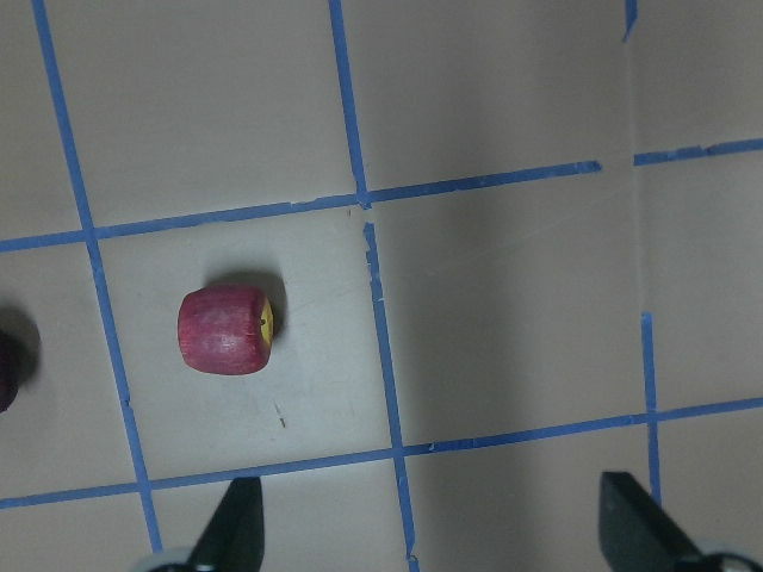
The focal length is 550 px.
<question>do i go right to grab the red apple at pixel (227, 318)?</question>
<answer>no</answer>
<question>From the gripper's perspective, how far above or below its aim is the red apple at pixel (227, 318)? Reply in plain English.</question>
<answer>0.3 cm up in the tool frame.</answer>
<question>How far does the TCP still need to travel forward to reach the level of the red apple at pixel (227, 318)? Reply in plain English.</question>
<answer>Still 26.8 cm.</answer>
